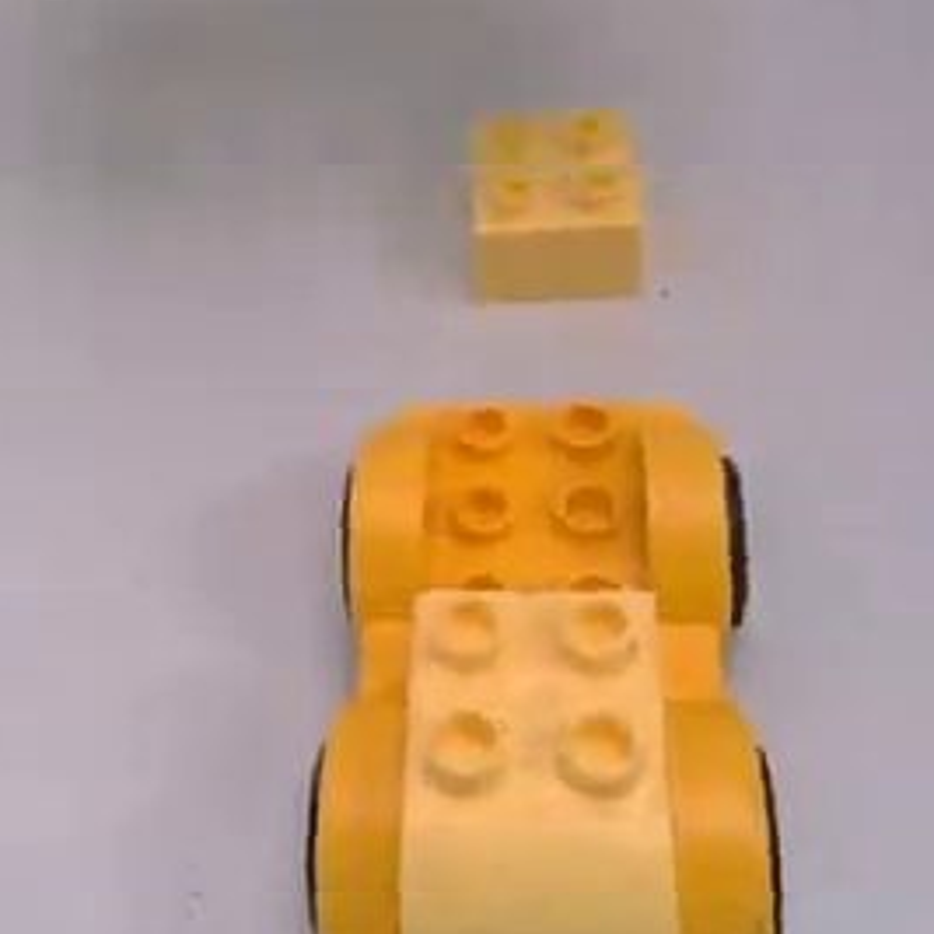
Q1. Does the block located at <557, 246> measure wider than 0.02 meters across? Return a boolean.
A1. true

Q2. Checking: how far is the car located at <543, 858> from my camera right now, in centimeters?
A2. 16.0 centimeters

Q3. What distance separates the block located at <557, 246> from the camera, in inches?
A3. 10.4 inches

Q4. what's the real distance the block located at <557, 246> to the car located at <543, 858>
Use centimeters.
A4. 13.0 centimeters

